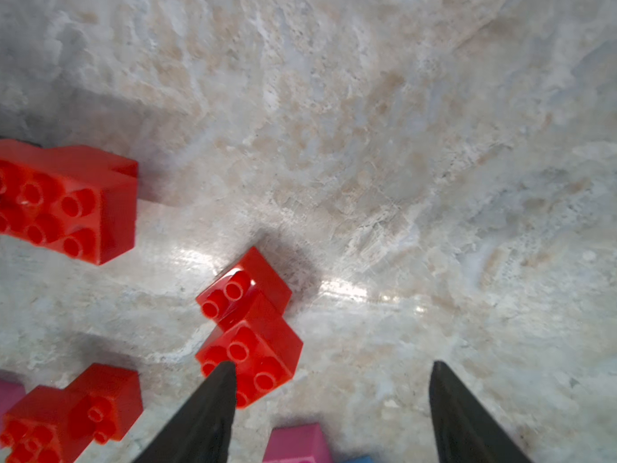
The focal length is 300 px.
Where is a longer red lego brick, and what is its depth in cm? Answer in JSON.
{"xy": [108, 385], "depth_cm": 17.7}
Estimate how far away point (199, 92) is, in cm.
13.9
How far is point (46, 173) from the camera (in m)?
0.115
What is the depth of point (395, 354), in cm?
16.0
